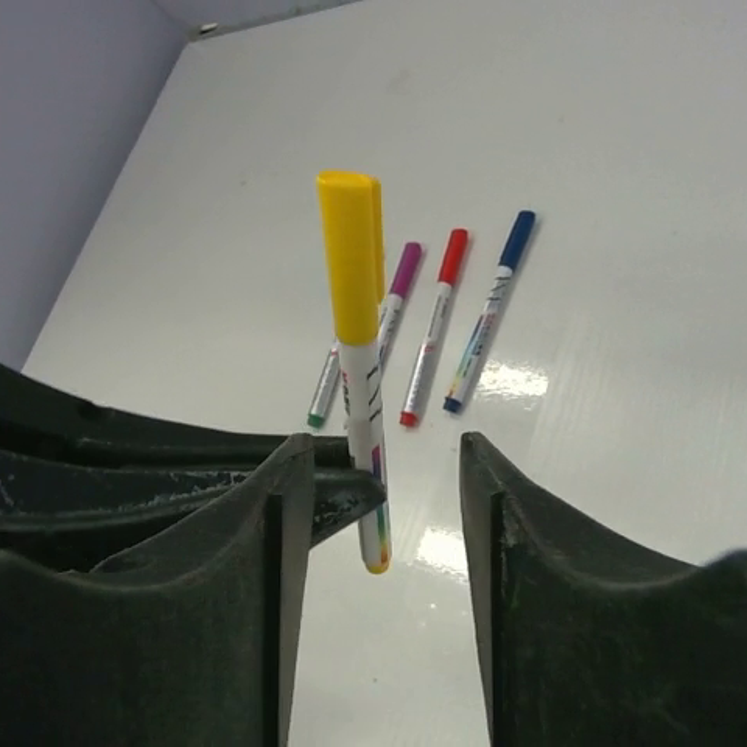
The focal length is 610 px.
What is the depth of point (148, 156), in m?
0.703
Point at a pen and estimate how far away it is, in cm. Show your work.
Location: (469, 369)
Opposite edges: (452, 411), (529, 212)
Size in pixels = √((529 − 452)² + (411 − 212)²) = 213 px
True size ≈ 13.9 cm
Distance = focal length × true size ÷ size in pixels = 610 × 13.9 ÷ 213 = 39.8 cm
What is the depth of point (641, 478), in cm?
31.2
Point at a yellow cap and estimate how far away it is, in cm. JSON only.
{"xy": [347, 195], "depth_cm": 12.1}
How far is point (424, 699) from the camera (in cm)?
32.5
